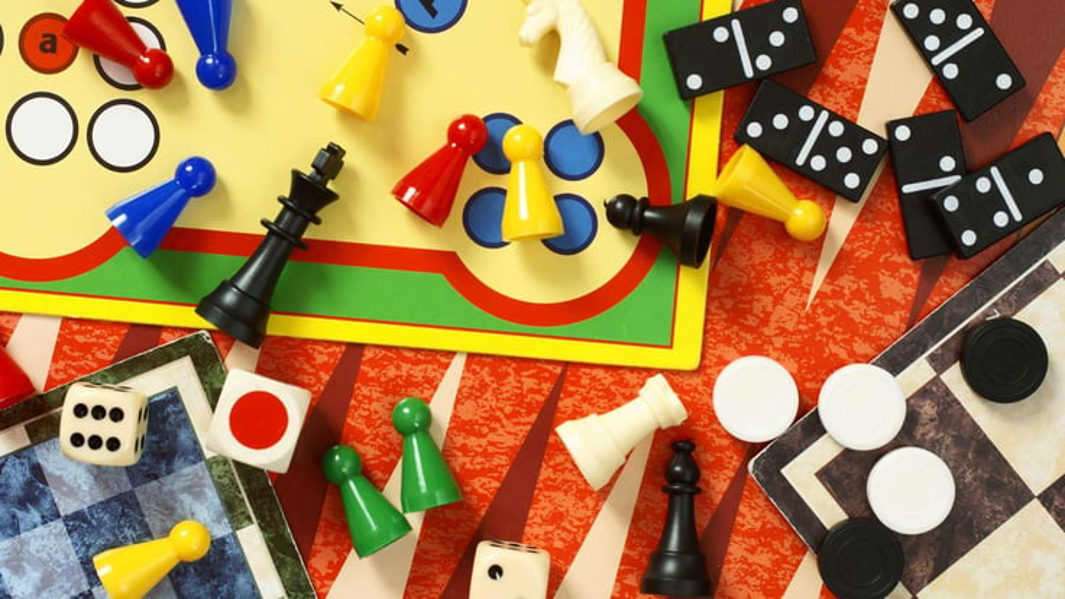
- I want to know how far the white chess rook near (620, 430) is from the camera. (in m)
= 0.32
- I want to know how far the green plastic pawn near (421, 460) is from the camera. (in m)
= 0.32
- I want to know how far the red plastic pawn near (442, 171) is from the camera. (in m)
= 0.31
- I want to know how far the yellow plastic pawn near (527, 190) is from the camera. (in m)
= 0.31
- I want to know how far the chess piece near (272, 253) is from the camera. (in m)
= 0.31
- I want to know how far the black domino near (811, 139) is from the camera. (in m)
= 0.32
